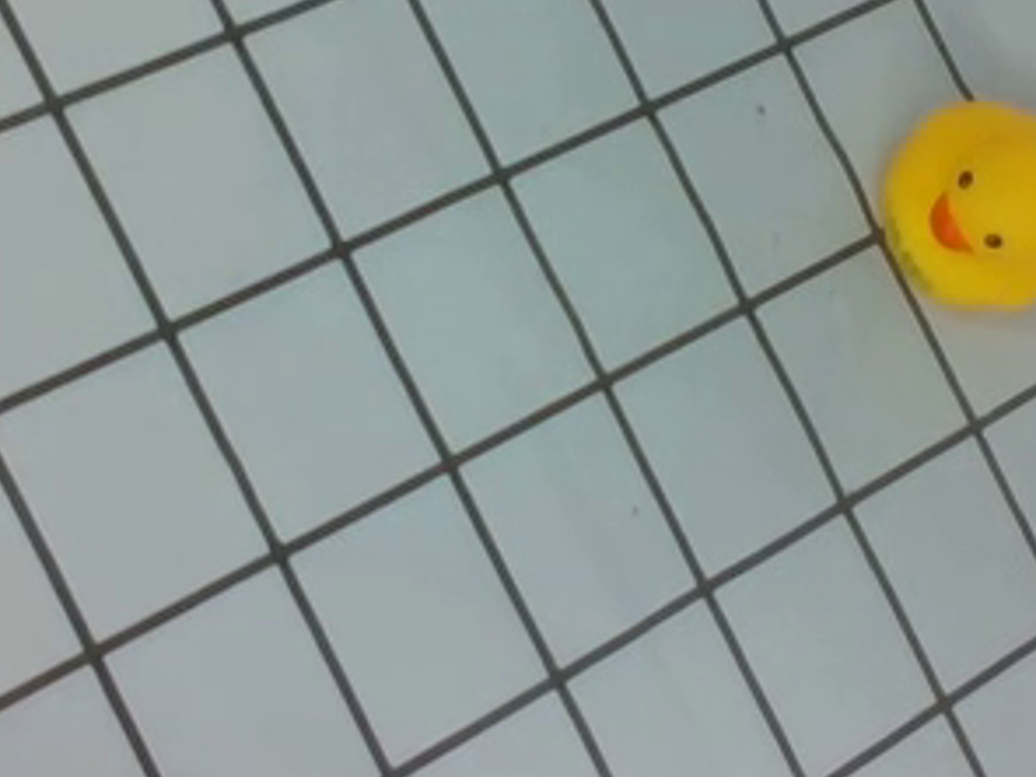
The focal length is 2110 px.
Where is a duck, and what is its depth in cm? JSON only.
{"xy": [988, 208], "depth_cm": 44.8}
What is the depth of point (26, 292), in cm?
39.6
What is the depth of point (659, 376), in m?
0.45
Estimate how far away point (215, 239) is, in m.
0.41
